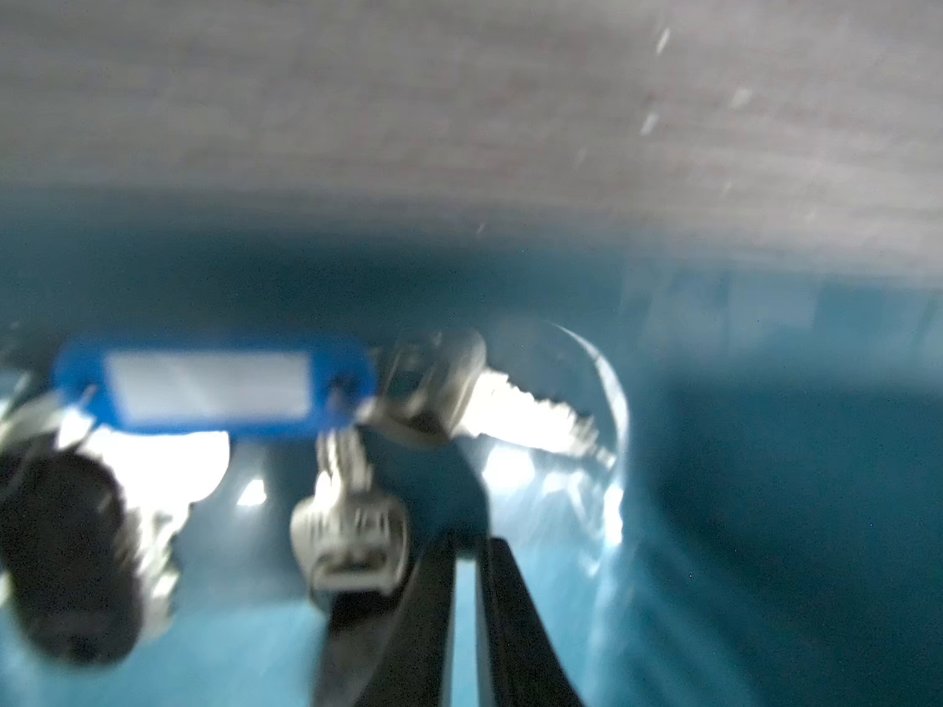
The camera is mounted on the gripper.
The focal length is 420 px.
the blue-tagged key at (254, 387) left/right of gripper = Left
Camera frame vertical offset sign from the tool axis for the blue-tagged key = Up
